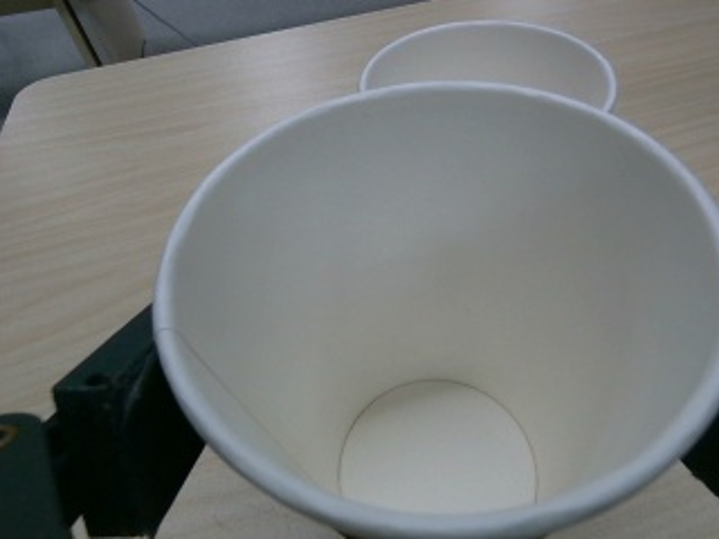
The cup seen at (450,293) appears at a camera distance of 0.128 m.
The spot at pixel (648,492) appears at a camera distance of 0.149 m.
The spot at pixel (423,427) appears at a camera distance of 0.150 m.
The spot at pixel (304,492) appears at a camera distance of 0.050 m.
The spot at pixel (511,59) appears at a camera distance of 0.166 m.
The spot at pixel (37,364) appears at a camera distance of 0.206 m.
